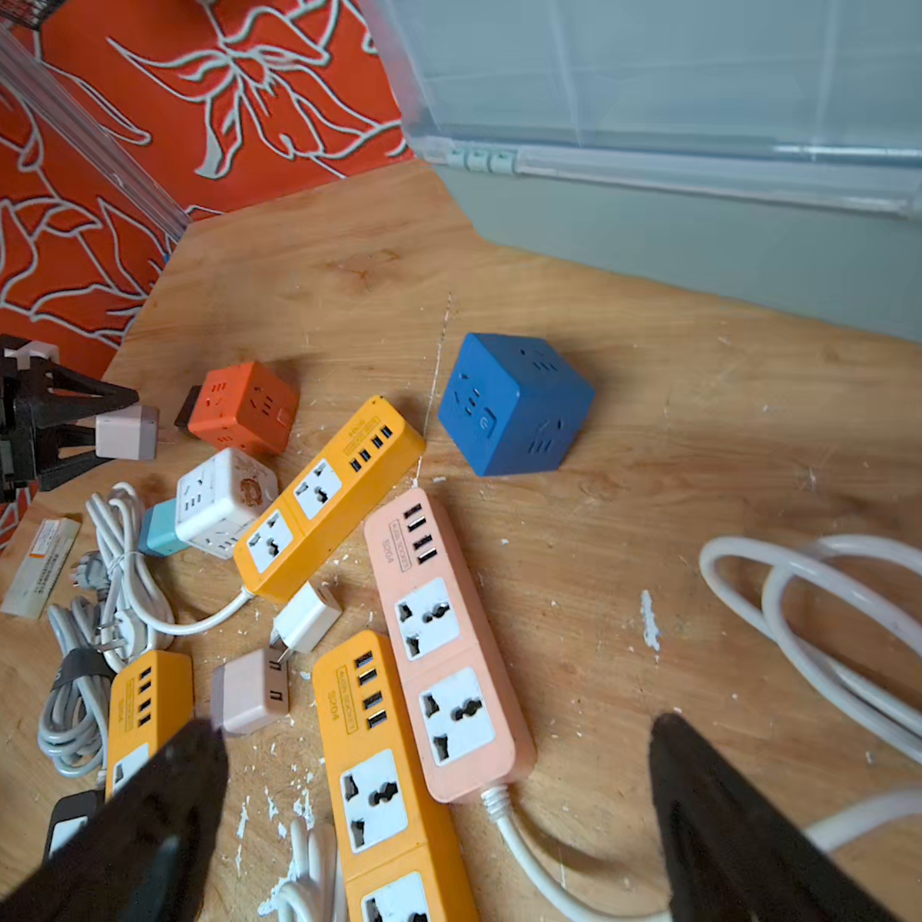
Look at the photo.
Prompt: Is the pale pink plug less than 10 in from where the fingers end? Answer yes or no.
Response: No.

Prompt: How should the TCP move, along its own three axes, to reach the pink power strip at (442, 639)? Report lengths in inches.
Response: Right: 0.1 in, down: 4.8 in and forward: 5.7 in.

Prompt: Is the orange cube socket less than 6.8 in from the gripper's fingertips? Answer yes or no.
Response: No.

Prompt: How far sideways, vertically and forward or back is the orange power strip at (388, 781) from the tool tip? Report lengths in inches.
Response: Left: 1.0 in, down: 6.6 in and forward: 3.9 in.

